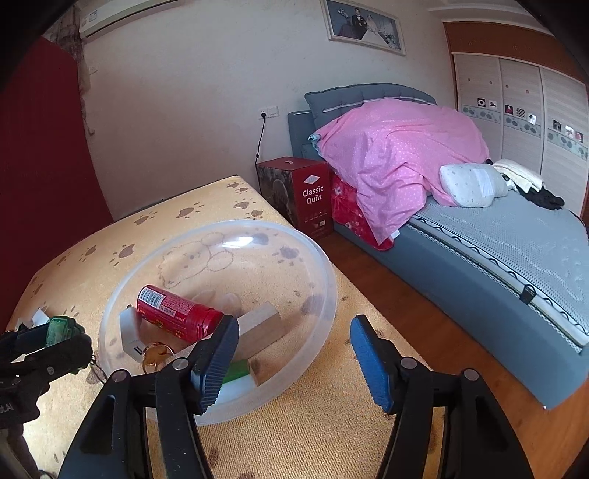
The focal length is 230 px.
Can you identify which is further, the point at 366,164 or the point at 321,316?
the point at 366,164

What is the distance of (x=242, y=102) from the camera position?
135.7cm

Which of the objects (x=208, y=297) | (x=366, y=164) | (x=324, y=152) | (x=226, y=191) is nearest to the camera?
(x=208, y=297)

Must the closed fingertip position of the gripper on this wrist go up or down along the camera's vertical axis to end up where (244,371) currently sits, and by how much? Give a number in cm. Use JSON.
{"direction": "down", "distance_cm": 2.8}

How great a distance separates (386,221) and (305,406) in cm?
107.0

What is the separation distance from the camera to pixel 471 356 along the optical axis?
689mm

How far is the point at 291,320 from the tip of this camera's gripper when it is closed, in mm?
55

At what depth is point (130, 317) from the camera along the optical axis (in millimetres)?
160

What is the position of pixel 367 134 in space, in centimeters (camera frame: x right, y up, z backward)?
(36.9, 64.7, -100.6)

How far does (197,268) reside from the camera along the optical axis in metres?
0.26

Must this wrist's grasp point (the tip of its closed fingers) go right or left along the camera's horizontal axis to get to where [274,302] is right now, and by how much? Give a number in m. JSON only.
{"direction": "left", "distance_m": 0.021}

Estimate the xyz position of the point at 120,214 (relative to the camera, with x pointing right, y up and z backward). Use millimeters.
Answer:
(-1340, 345, -1334)

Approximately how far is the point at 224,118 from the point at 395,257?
1.48 meters

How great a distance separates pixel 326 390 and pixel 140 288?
225 millimetres

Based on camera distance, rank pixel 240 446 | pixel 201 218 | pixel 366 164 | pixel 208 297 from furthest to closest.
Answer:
pixel 366 164 → pixel 201 218 → pixel 208 297 → pixel 240 446

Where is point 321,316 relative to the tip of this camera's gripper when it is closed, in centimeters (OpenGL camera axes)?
(1.6, -0.1, -1.6)

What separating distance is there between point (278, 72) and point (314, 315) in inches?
74.51

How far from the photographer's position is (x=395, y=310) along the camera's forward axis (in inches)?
38.90

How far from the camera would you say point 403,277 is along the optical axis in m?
1.11

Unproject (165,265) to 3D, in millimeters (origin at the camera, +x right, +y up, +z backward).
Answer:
(-175, -7, -269)

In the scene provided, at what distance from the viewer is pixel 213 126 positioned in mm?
1364

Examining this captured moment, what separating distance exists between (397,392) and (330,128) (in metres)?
1.67

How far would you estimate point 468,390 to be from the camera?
52 mm

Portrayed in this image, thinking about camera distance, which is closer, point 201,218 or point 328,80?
point 201,218

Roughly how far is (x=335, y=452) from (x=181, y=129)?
177.6 centimetres

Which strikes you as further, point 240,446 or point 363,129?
point 363,129

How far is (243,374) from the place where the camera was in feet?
0.38
